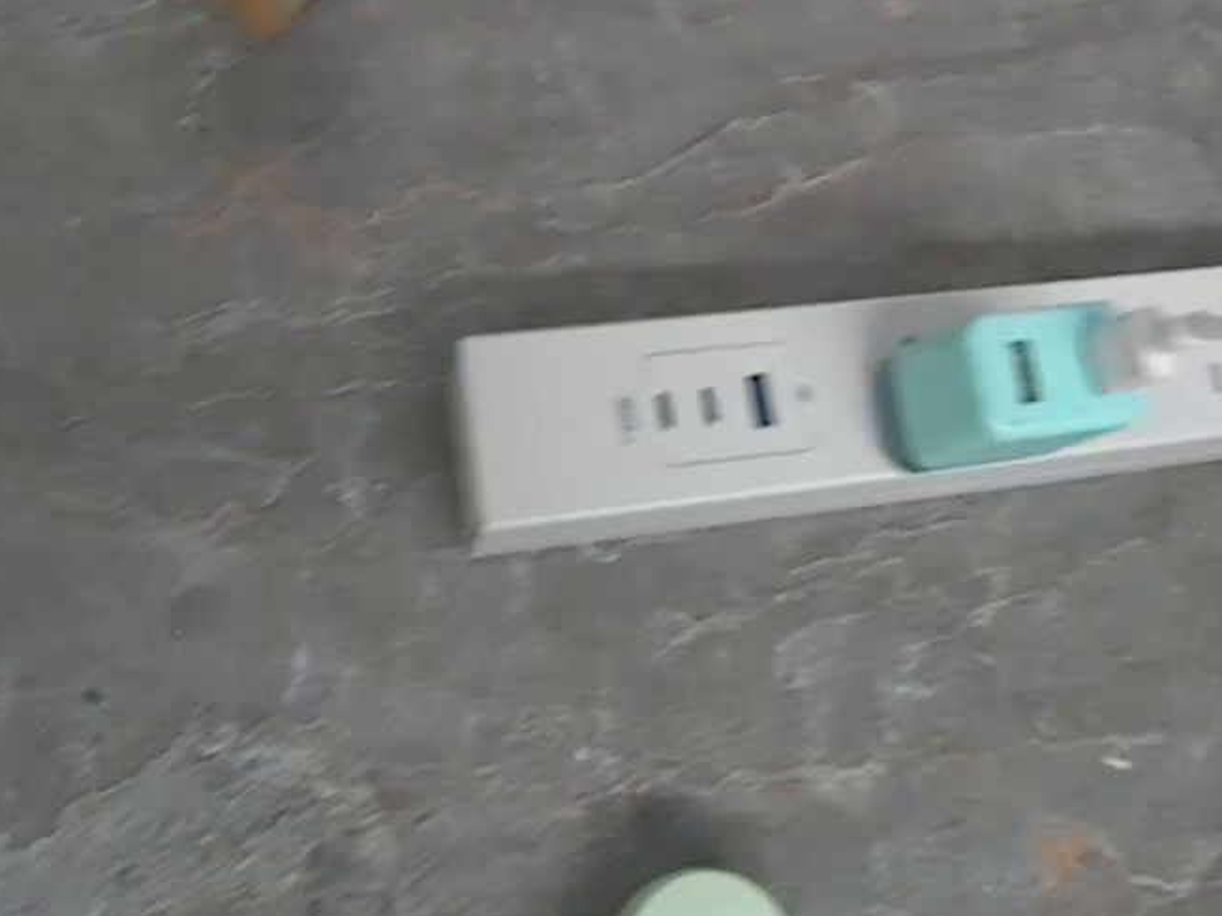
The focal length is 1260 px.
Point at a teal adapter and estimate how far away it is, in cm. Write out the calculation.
Pixel: (986, 395)
Edge pixels: (884, 416), (1093, 364)
Span in pixels = √((1093 - 884)² + (416 - 364)²) = 215 px
True span ≈ 4.6 cm
Depth = focal length × true span / span in pixels = 1260 × 4.6 / 215 = 27.0 cm
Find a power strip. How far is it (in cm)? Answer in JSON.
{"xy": [635, 427], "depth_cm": 29.1}
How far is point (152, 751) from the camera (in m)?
0.28
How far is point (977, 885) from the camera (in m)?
0.30
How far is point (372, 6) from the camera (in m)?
0.35
